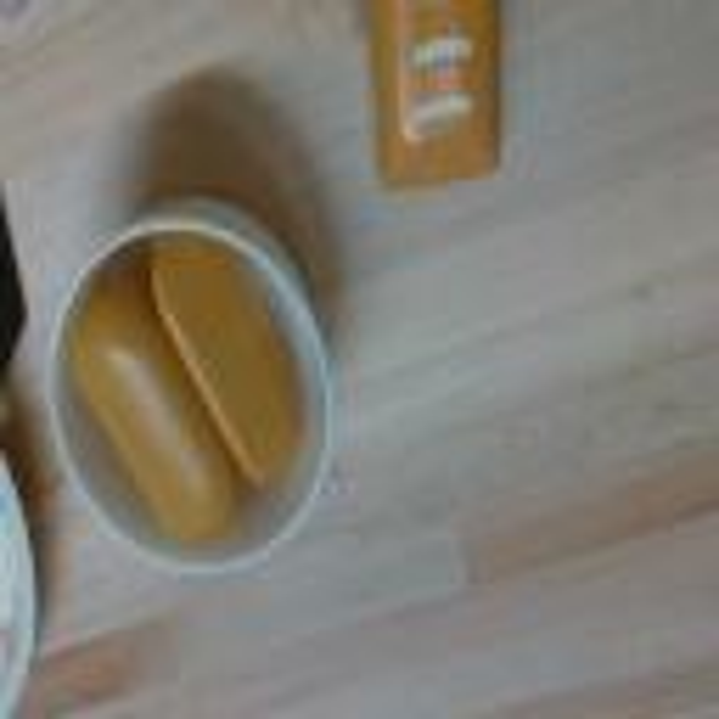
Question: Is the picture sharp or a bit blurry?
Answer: It is rather soft and blurry, with little fine detail.

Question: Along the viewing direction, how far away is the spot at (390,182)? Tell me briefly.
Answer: The spot at (390,182) sits about 10.6 in away.

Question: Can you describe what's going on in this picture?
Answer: A white oval-looking bowl holding two elongated yellow-orange objects sits on a light wooden surface. Near the top is part of an orange object with two pale stripes, and at the left edge are parts of a white round item and something black.

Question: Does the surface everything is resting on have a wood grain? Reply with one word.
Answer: Yes

